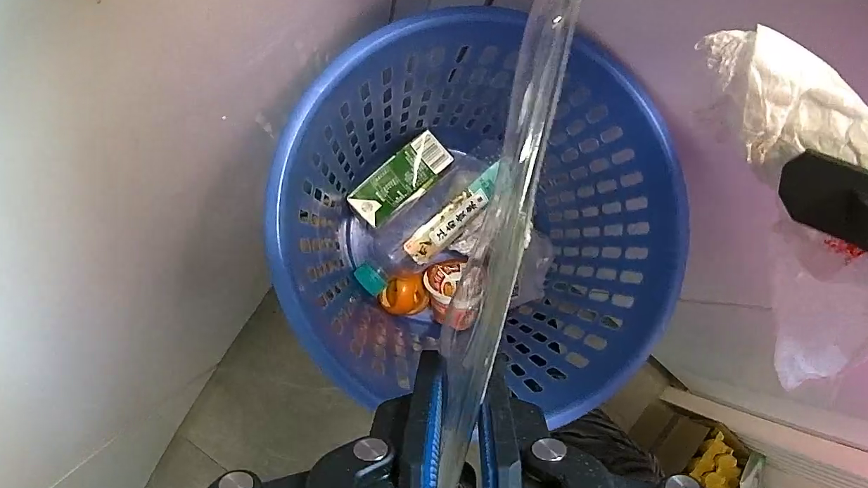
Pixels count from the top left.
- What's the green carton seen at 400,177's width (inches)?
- Around 1.6 inches, I'd say.
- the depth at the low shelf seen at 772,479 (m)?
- Its depth is about 0.620 meters.
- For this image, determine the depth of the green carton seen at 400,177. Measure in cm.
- Its depth is about 37.0 centimeters.
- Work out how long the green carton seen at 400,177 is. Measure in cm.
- Approximately 9.4 centimeters.
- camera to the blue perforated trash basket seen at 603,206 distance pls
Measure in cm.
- Its depth is about 32.0 centimeters.
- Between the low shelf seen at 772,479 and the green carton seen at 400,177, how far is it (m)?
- Best guess: 0.895 meters.
